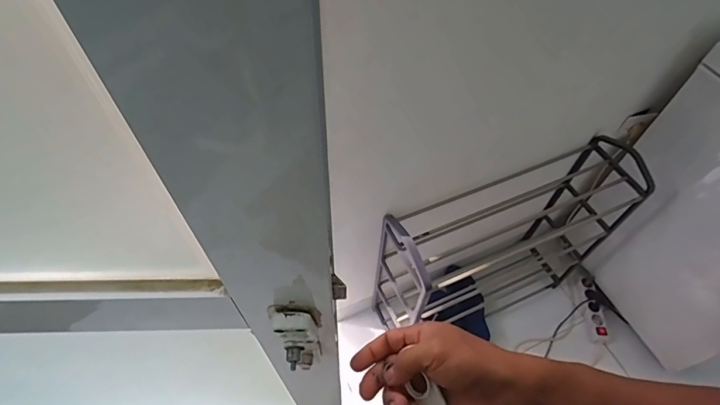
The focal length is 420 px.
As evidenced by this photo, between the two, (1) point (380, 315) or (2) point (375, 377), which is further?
(1) point (380, 315)

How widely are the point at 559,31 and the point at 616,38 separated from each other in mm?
169

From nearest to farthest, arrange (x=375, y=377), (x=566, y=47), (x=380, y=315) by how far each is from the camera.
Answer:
(x=375, y=377) → (x=566, y=47) → (x=380, y=315)

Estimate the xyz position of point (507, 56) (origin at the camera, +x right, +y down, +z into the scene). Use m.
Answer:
(0.480, -0.474, 1.359)

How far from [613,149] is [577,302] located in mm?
616

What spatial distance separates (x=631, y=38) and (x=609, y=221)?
0.470 meters

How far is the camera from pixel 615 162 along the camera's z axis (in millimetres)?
1045

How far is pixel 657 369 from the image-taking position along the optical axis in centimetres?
131.6

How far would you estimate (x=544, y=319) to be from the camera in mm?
1415

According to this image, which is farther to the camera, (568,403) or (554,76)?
(554,76)

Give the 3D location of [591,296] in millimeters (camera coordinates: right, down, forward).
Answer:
(776, 315, 1402)

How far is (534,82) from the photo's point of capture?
4.463ft

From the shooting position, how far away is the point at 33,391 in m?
0.896

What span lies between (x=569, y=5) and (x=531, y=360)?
0.989 metres

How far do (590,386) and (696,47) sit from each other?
32.46 inches

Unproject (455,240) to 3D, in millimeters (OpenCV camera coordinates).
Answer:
(303, 122, 1332)

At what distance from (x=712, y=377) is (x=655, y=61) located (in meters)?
1.060

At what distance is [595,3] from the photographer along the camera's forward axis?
3.081ft

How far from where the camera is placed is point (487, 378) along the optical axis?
0.332m

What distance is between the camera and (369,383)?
0.371 metres

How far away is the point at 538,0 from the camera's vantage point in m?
1.092

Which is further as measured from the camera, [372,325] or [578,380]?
[372,325]

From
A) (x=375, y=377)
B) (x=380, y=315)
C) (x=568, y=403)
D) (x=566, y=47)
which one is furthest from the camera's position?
(x=380, y=315)
